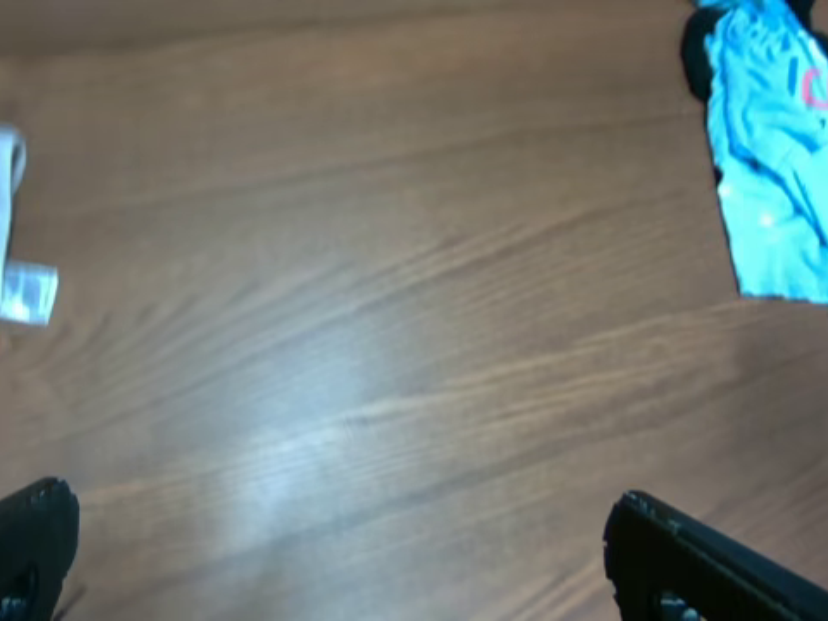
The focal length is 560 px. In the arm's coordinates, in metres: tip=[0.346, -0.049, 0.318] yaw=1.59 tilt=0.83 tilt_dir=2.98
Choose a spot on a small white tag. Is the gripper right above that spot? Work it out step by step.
Small white tag: pixel (30, 282)
Going straight down, the gripper lands at: (251, 515)
Offset right in the picture ≈ -0.173 m
Offset up in the picture ≈ 0.160 m
Picture right, in the arm's axes = (cos(yaw), sin(yaw)) = (cos(1.59), sin(1.59)) = (-0.019, 1.000)
Picture up, in the arm's axes = (-sin(yaw), cos(yaw)) = (-1.000, -0.019)
Move = offset right * picture right + offset up * picture up = -0.173 * (-0.019, 1.000) + 0.160 * (-1.000, -0.019) = (-0.157, -0.176) m
Target = tip + move = (0.346, -0.049) + (-0.157, -0.176) = (0.189, -0.225) m
Distance to move = sqrt((-0.157)^2 + (-0.176)^2) = 0.236 m
Lined up (within 0.02 m)? 0.236 >= 0.02, so no
